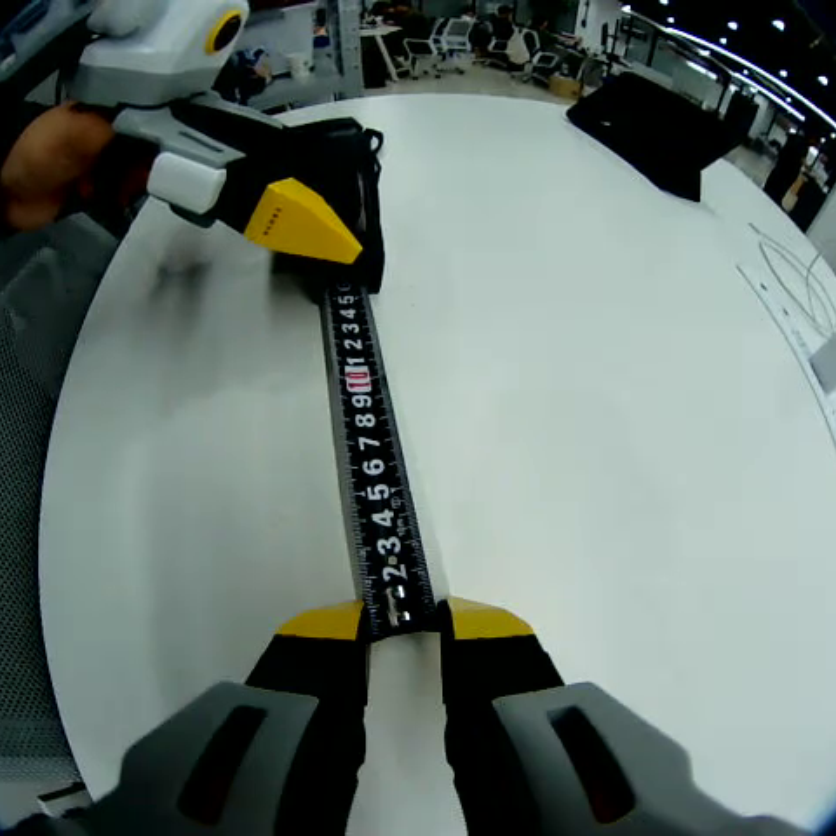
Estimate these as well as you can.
Measured from the camera, the tape measure @ (385, 540) is 119 mm away.
The tape measure @ (385, 540) is approximately 24 mm in width.
